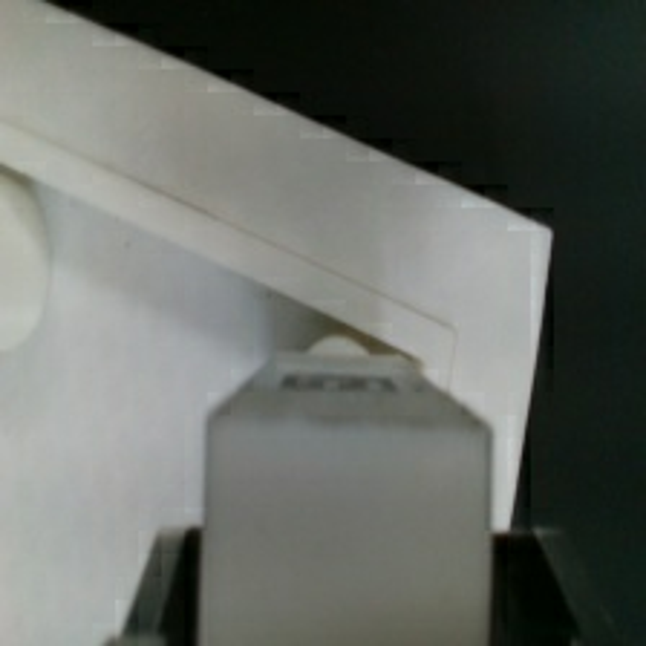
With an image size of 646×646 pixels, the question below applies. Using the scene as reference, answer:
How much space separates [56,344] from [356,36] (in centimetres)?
10.6

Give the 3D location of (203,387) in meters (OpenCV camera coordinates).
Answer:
(-0.039, 0.012, 0.143)

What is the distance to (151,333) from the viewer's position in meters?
0.141

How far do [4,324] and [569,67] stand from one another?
17.6cm

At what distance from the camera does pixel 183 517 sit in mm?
147

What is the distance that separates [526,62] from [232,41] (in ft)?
0.296

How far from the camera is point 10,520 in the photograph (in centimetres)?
14.9

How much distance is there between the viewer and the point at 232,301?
13.9 centimetres

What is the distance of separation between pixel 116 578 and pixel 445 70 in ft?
0.459

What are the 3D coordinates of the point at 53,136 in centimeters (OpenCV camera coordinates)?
(-7.2, -2.7, 12.0)

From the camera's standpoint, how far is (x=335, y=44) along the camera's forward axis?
0.137 m

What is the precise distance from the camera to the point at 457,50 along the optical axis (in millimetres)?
140

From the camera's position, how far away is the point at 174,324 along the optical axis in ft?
0.461

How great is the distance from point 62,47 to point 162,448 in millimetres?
70

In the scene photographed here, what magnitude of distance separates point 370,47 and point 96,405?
4.16 inches

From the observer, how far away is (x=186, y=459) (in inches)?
5.72

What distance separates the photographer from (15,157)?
11.9 cm

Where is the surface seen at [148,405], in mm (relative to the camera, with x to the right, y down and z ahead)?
(-56, 15, 144)
